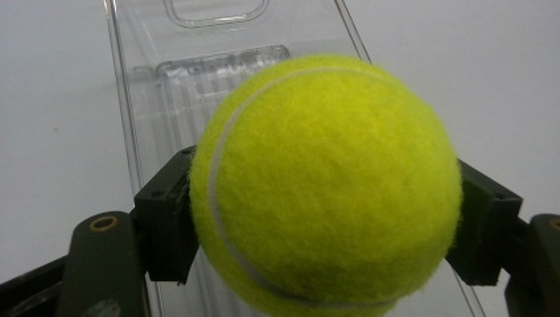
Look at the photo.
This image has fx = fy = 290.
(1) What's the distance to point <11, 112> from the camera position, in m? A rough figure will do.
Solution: 0.18 meters
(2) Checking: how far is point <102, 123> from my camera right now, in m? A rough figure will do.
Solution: 0.18 meters
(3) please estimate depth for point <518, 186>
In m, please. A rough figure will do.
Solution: 0.20 meters
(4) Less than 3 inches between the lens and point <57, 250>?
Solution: no
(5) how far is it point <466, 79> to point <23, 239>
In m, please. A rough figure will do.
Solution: 0.32 meters
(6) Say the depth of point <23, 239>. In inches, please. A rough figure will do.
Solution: 6 inches
